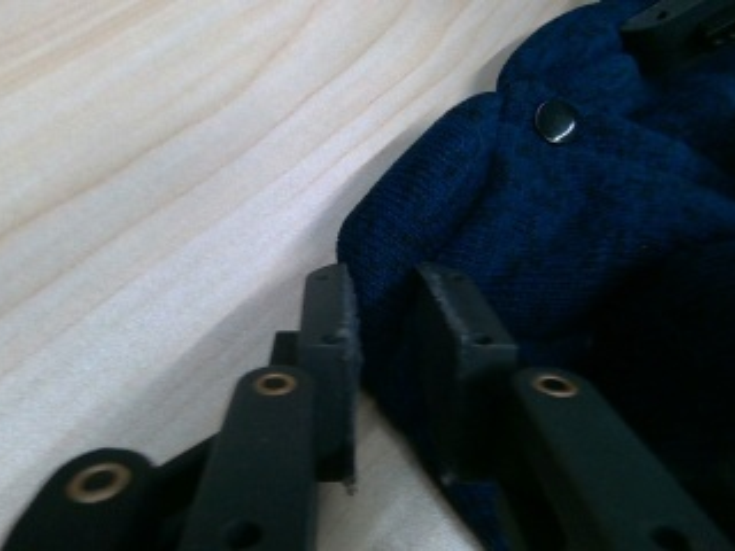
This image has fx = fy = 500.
Q: how far away is the blue knit at (632, 230) from the camera in this shot
Use inches. Leave out the unit.
A: 4.1
Q: how far away is the small dark snap button at (556, 118) from the camera in this shot
Use inches. Leave out the unit.
A: 4.6
Q: how far away is the surface at (671, 175) from the camera in this shot
Use inches. Leave out the unit.
A: 4.5
Q: how far away is the surface at (113, 81) from the camera in this shot
Use inches. Leave out the unit.
A: 4.9
Q: how far away is the surface at (628, 191) from the camera in this shot
Use inches. Leave out the unit.
A: 4.3
